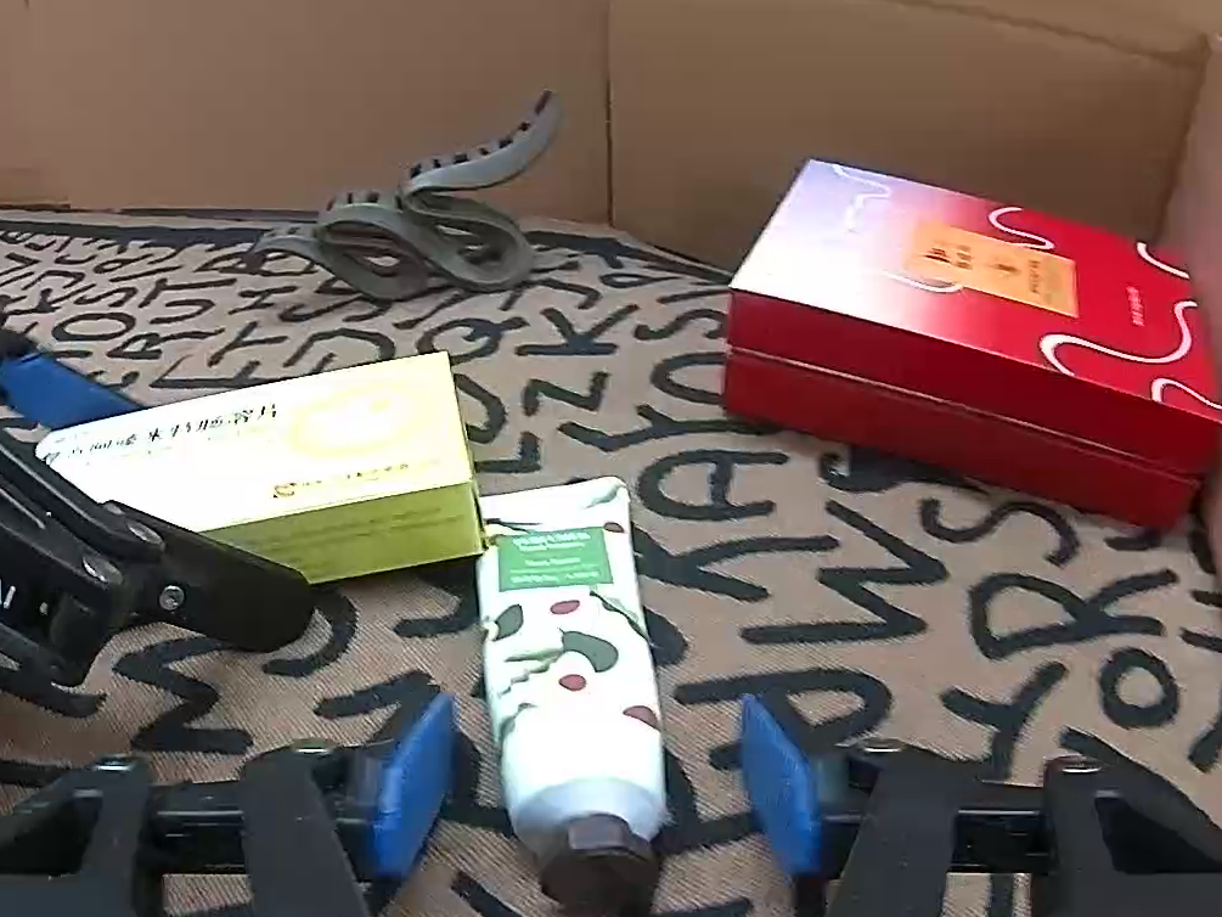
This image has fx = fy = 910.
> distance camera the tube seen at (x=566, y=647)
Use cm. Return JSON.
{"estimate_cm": 14.6}
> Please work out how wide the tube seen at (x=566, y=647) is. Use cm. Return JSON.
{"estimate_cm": 2.6}
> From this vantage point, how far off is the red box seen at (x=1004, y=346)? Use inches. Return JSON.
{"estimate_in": 8.4}
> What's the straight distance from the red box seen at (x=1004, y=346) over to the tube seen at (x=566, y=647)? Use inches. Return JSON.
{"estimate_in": 5.5}
